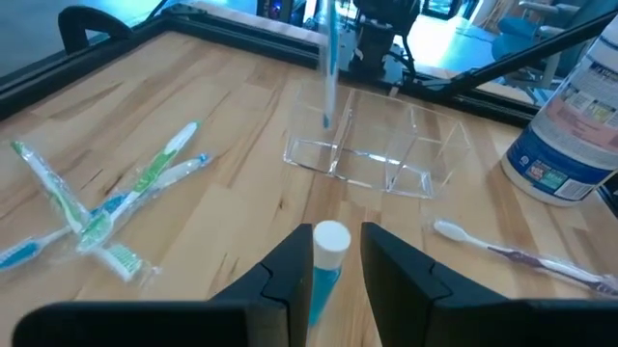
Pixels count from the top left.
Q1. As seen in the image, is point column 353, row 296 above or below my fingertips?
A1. below

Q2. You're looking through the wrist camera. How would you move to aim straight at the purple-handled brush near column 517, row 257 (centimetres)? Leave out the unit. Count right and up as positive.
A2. (19.6, -12.8)

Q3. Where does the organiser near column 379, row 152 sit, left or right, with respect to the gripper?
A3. right

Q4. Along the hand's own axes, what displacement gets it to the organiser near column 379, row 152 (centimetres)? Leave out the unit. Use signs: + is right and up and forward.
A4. (7.7, -5.5, 29.7)

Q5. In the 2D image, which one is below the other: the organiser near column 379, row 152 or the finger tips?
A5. the finger tips

